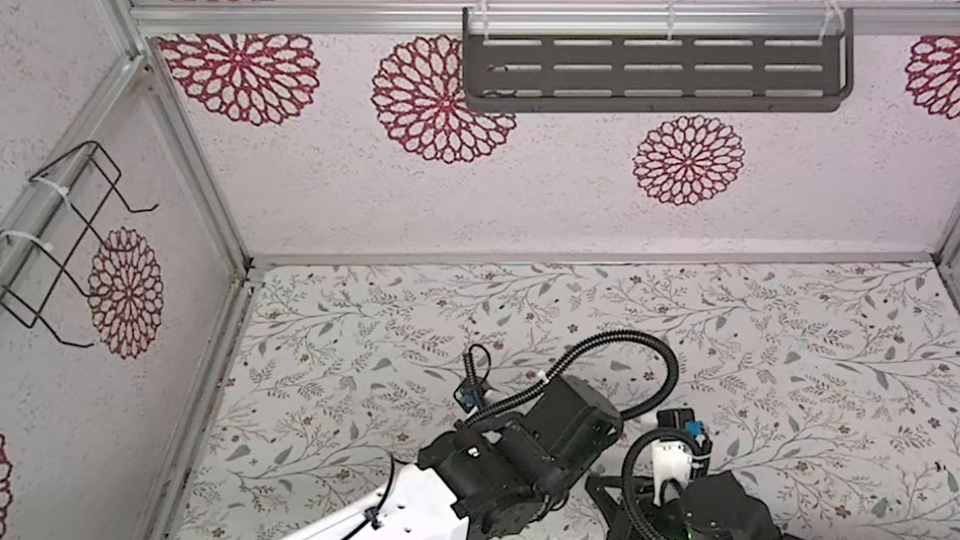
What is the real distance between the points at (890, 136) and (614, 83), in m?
0.450
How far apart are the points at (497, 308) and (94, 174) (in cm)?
55.8
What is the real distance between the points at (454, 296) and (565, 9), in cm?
46.4
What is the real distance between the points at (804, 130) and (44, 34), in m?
0.964
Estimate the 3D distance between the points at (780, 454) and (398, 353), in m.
0.565
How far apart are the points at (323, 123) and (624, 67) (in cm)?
44.3
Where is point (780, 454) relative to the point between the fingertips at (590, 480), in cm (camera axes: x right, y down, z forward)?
26.3, 0.5, 20.3
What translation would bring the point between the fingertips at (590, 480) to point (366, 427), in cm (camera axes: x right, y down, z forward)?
-30.0, -2.6, 23.3
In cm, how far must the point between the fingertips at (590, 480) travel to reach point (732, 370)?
38.8
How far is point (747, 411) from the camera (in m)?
1.048
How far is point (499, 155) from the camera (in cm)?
113.2
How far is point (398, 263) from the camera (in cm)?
123.0
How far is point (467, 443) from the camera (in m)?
0.571
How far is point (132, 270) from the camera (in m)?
0.988
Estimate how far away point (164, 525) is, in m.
0.963
